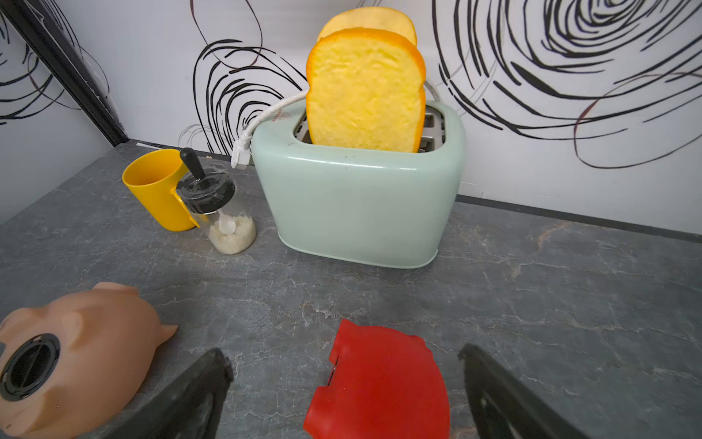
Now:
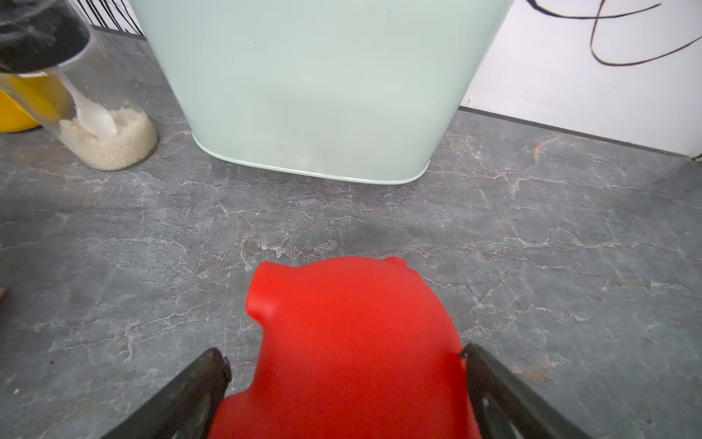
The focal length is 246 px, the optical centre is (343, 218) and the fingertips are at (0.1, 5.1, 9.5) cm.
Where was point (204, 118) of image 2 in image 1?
[288, 227]
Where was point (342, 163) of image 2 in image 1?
[370, 255]
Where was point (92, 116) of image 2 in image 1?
[225, 223]
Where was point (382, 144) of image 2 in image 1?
[395, 245]
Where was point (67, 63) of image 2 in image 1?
[224, 204]
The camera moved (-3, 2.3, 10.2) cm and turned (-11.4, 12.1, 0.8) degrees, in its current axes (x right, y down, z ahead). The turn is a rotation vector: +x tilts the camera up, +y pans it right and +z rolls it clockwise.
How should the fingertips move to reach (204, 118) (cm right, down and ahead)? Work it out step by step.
Match in image 1: (288, 227)
Lens distortion: small, but non-square pixels can throw off triangulation
Depth: about 18.7 cm
Right of the camera: about -10.5 cm
Down from the camera: about -7.1 cm
Offset = (right, down, depth) - fingertips = (-10.5, -7.1, 18.7) - (0.1, 5.1, 9.5) = (-10.6, -12.2, 9.2) cm
Would closing now pinch that exact spot? no
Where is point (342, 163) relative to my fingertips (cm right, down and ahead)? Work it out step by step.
Match in image 1: (370, 255)
Lens distortion: small, but non-square pixels can throw off triangulation
Depth: about 20.5 cm
Right of the camera: about 0.0 cm
Down from the camera: about -4.3 cm
Offset = (right, down, depth) - fingertips = (0.0, -4.3, 20.5) - (0.1, 5.1, 9.5) = (-0.1, -9.4, 11.0) cm
Would closing now pinch that exact spot? no
